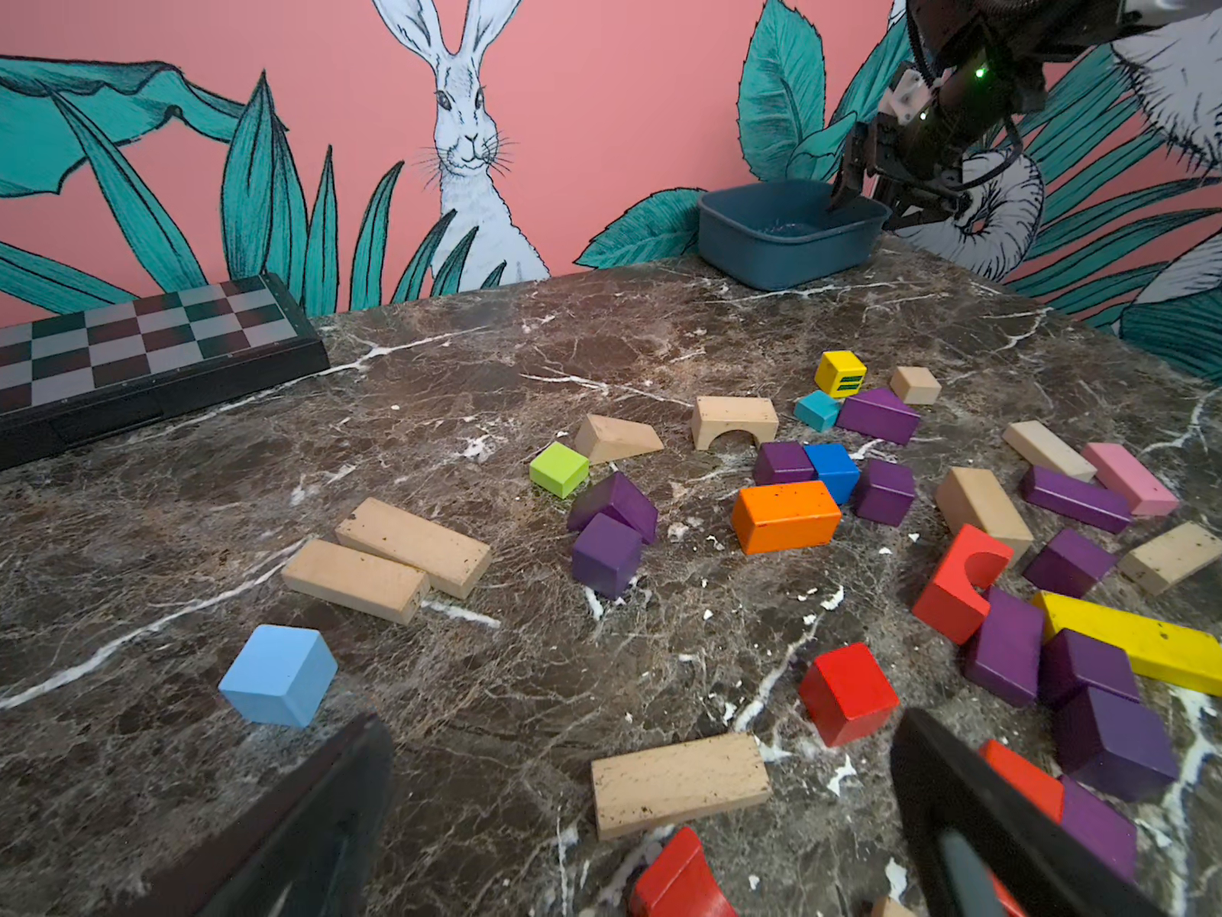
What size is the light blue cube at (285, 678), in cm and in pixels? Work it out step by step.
Real size ~ 4.0 cm
Endpoints: (241, 649), (321, 701)
Size in the image = sqrt((321 - 241)**2 + (701 - 649)**2) = 95 px
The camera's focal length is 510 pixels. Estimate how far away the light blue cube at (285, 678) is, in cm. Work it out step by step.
Depth = focal length * real size / size in the image = 510 * 4.0 / 95 = 21.5 cm
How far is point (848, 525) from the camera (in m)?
0.351
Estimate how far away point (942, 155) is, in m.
0.478
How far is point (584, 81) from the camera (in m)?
0.535
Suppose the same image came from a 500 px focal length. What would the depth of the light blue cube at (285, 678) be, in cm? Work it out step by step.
Depth = focal length * real size / size in the image = 500 * 4.0 / 95 = 21.1 cm
